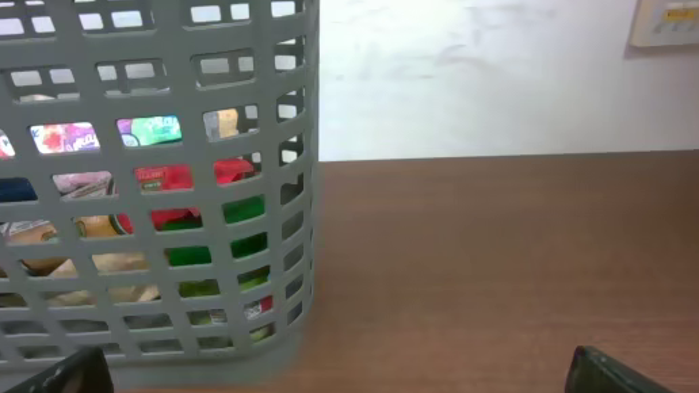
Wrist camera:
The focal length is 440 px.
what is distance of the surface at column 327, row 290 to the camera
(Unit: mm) Roughly 377 millimeters.
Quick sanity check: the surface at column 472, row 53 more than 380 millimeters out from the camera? Yes
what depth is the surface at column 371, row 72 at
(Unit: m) About 0.578 meters.
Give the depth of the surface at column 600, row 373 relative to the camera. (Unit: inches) It's about 3.1 inches away.
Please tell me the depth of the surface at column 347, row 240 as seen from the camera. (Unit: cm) About 44.4 centimeters.
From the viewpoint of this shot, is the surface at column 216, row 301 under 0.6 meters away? Yes
